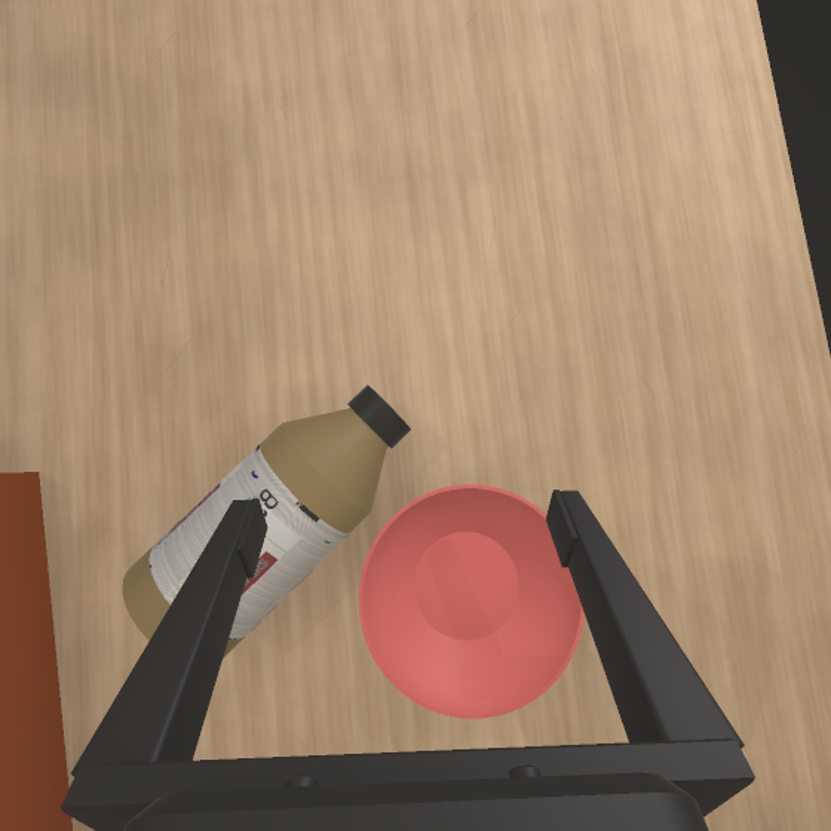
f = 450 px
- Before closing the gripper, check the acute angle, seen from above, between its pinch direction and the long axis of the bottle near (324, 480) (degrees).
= 43
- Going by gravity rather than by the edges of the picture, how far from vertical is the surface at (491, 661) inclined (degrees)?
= 54
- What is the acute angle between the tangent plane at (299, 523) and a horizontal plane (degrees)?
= 23
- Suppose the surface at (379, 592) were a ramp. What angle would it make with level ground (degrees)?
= 44
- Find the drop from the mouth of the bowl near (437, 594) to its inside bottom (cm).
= 2
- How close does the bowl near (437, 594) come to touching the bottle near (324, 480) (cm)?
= 1
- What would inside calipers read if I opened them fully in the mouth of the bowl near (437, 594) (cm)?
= 10
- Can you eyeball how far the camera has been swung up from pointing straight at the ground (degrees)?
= 6
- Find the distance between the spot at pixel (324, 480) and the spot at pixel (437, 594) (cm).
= 9
